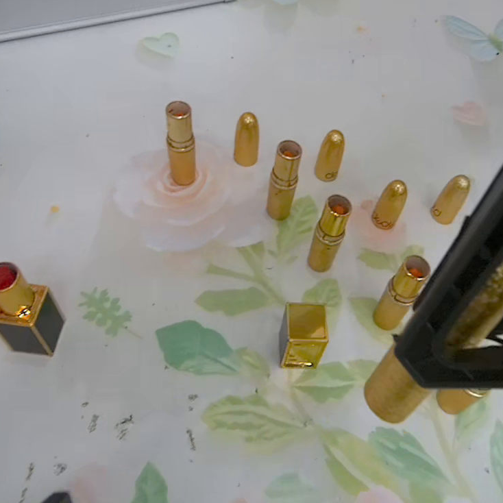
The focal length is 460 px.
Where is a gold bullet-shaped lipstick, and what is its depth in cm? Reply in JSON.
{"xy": [290, 151], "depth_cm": 30.6}
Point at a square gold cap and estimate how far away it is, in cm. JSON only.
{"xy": [304, 336], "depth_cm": 25.9}
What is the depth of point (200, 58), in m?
0.44
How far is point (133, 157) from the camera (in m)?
0.36
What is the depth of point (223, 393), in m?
0.27
